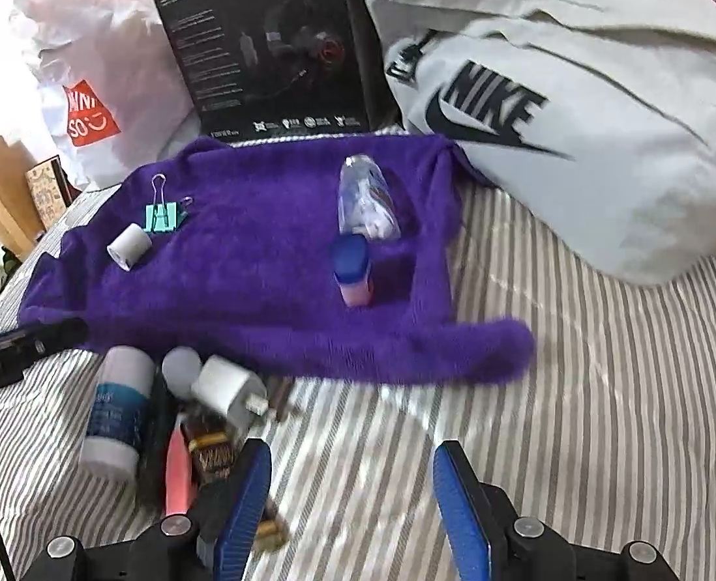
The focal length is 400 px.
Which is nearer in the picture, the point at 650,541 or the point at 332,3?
the point at 650,541

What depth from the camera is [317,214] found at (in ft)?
1.002

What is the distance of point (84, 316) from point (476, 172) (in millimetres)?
307

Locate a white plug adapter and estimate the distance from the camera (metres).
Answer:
(230,393), 0.184 metres

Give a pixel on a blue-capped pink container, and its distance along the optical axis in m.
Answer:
(353, 269), 0.212 m

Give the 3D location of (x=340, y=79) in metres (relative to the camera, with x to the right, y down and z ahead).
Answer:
(-0.017, -0.213, 0.363)

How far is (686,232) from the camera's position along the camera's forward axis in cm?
16.9

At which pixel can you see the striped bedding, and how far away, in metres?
[638, 426], 0.161 metres

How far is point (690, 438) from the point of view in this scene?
5.82 inches

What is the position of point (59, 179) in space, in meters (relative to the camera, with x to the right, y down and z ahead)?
(-0.637, -0.268, 0.670)

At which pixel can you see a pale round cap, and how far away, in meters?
[181,365], 0.197 meters

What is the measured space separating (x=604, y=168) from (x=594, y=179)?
1.1 cm

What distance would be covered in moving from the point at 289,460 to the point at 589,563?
15.2 centimetres

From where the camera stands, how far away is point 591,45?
0.176m

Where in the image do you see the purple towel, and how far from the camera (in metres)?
(266, 269), 0.273 metres

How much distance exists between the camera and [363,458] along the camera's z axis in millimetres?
178

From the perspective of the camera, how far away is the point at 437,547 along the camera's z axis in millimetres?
143

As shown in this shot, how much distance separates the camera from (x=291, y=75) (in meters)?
0.368

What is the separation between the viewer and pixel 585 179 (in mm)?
202

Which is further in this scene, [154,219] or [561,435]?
[154,219]

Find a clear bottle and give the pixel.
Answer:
(367, 204)

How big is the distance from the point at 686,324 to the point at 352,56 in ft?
1.164

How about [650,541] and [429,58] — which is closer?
[650,541]
